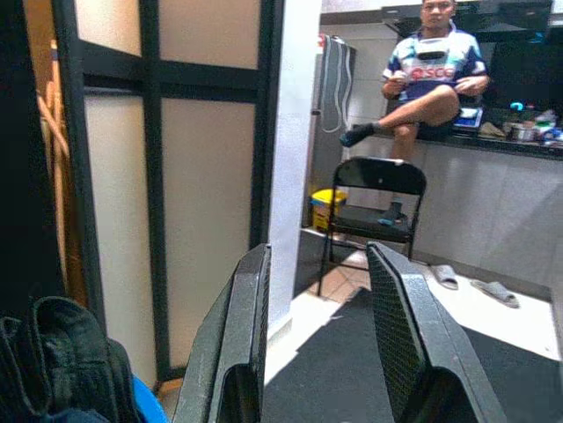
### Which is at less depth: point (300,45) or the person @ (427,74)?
point (300,45)

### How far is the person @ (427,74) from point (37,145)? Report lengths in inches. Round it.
69

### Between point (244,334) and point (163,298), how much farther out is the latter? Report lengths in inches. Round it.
37

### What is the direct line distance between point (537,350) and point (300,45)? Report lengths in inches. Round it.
56

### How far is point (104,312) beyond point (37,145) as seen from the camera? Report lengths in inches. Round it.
16

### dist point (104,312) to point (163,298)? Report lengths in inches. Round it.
10

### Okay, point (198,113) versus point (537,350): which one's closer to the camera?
point (198,113)

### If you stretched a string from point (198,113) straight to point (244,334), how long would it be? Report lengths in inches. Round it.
36

